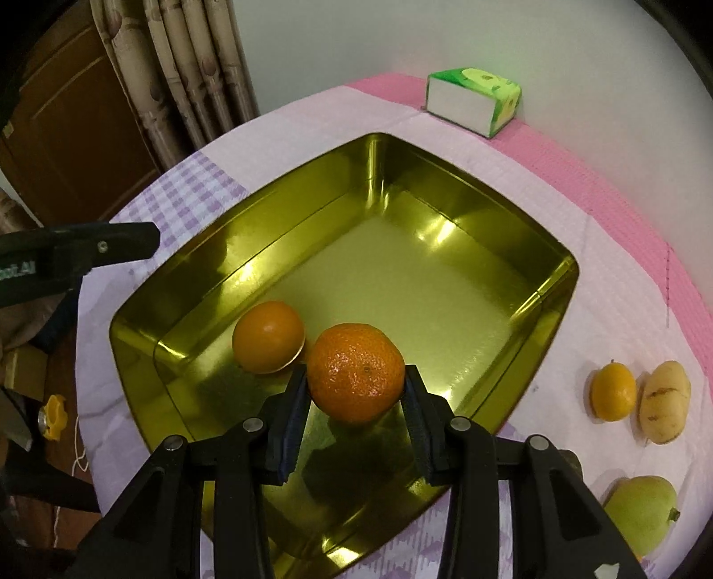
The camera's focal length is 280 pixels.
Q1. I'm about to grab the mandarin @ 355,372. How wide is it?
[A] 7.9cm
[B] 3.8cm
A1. B

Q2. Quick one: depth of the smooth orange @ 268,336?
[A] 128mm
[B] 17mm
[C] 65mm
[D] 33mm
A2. A

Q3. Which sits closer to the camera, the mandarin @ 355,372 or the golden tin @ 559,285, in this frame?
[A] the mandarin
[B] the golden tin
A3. A

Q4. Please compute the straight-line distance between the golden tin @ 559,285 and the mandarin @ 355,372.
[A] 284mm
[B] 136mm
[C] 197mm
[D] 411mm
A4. B

